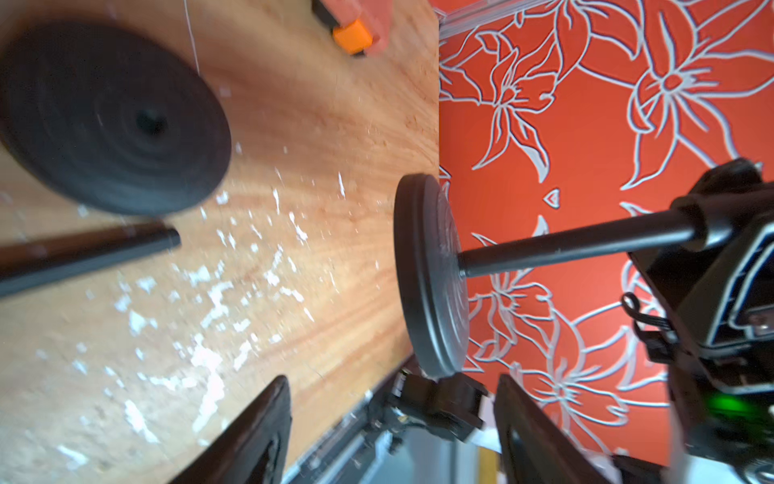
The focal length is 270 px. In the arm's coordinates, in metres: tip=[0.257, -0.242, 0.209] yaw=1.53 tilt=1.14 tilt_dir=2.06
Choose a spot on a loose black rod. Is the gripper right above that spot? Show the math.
Loose black rod: at (87, 262)
Where the gripper would land: (144, 314)
Offset right in the picture ≈ -0.031 m
Offset up in the picture ≈ 0.037 m
Picture right, in the arm's axes = (cos(yaw), sin(yaw)) = (cos(1.53), sin(1.53)) = (0.041, 0.999)
Picture up, in the arm's axes = (-sin(yaw), cos(yaw)) = (-0.999, 0.041)
Move = offset right * picture right + offset up * picture up = -0.031 * (0.041, 0.999) + 0.037 * (-0.999, 0.041) = (-0.038, -0.029) m
Target = tip + move = (0.257, -0.242) + (-0.038, -0.029) = (0.219, -0.271) m
Length of the move = sqrt((-0.038)^2 + (-0.029)^2) = 0.048 m
Lined up (within 0.02 m)? 0.048 >= 0.02, so no
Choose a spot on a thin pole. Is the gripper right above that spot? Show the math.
Thin pole: at (577, 243)
Where the gripper would land: (144, 314)
Offset right in the picture ≈ 0.084 m
Offset up in the picture ≈ 0.046 m
Picture right, in the arm's axes = (cos(yaw), sin(yaw)) = (cos(1.53), sin(1.53)) = (0.041, 0.999)
Picture up, in the arm's axes = (-sin(yaw), cos(yaw)) = (-0.999, 0.041)
Move = offset right * picture right + offset up * picture up = 0.084 * (0.041, 0.999) + 0.046 * (-0.999, 0.041) = (-0.043, 0.086) m
Target = tip + move = (0.257, -0.242) + (-0.043, 0.086) = (0.214, -0.156) m
Length of the move = sqrt((-0.043)^2 + 0.086^2) = 0.096 m
Lined up (within 0.02 m)? 0.096 >= 0.02, so no
